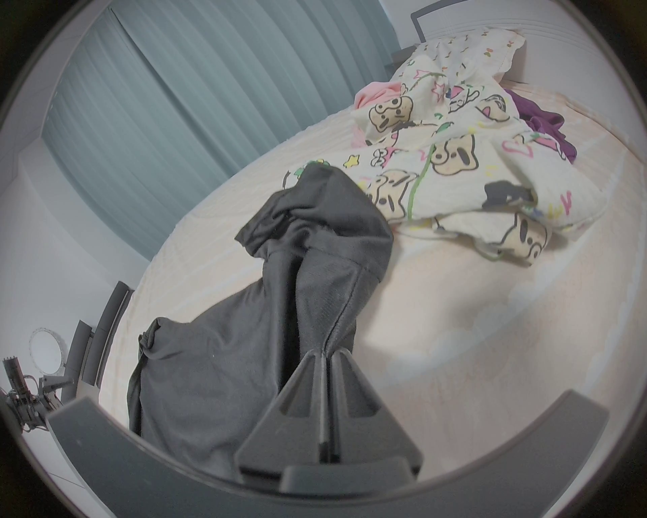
Compute the depth of the spot at pixel (381, 289) in camera coordinates. Reply in plain English.
I'd say 0.119m.
Which is nearer in depth, the spot at pixel (301, 109) or the spot at pixel (307, 295)? Reply in plain English.
The spot at pixel (307, 295) is closer.
Please report the distance between the lens and the spot at pixel (460, 386). Reply in plain English.
The camera is 0.064m from the spot at pixel (460, 386).
The spot at pixel (365, 246) vs the spot at pixel (199, 157), which is nearer the lens? Reply in plain English.
The spot at pixel (365, 246) is closest.
